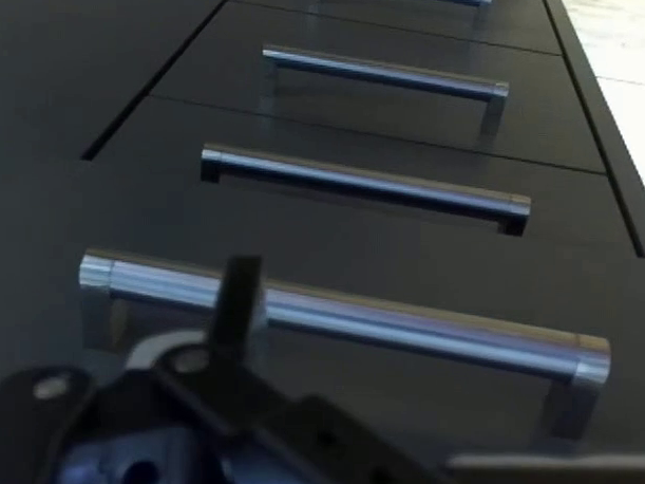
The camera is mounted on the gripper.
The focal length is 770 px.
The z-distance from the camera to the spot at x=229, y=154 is 40.3 centimeters.
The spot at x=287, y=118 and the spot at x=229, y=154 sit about 12.9 centimeters from each other.
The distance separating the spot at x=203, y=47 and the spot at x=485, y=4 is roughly 29.2 centimeters.
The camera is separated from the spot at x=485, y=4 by 74.1 centimeters.
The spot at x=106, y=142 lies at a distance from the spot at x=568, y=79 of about 40.2 centimeters.
